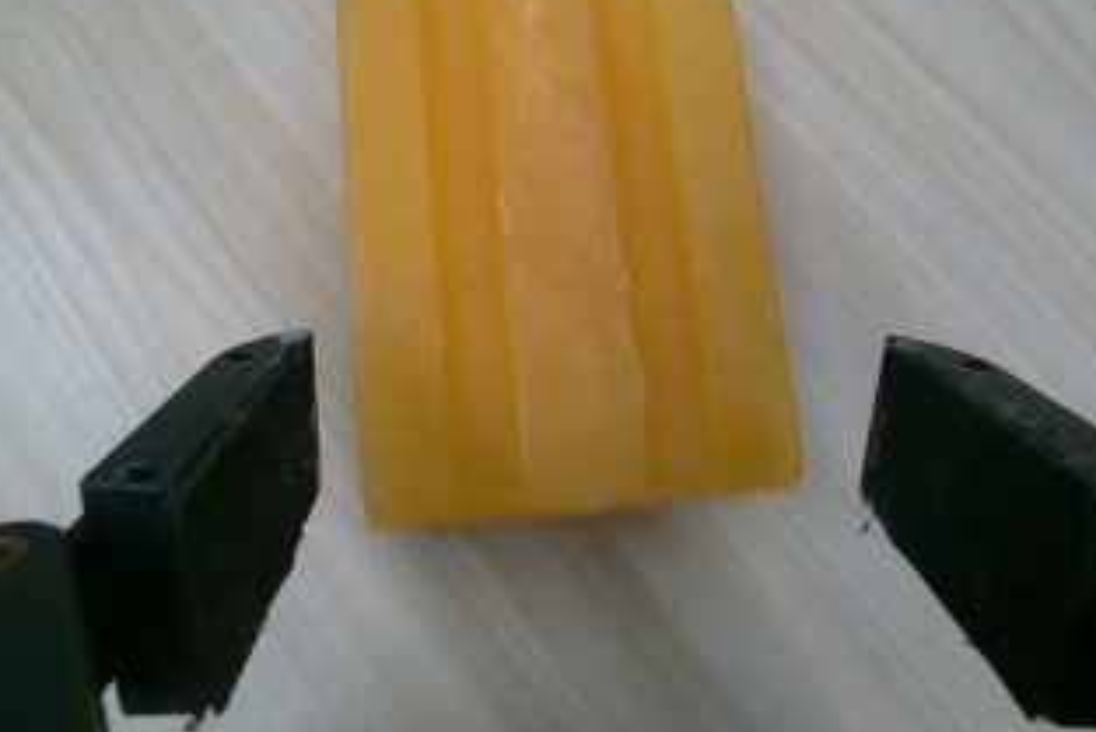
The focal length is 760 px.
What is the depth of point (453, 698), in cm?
14.3
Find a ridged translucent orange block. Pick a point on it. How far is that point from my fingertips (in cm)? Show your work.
Where the fingertips would meet: pixel (577, 362), depth ~ 11.2 cm
Ridged translucent orange block: pixel (572, 369), depth ~ 12.2 cm
Forward = object depth - fingertip depth = 12.2 - 11.2 = 1.0 cm
Right of the fingertips ~ 0.0 cm
Down from the fingertips ~ 0.2 cm
Total distance = sqrt(forward**2 + right**2 + down**2) = sqrt(1.0**2 + 0.0**2 + 0.2**2) = 1.0 cm
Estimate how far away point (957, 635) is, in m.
0.149
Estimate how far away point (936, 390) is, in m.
0.082
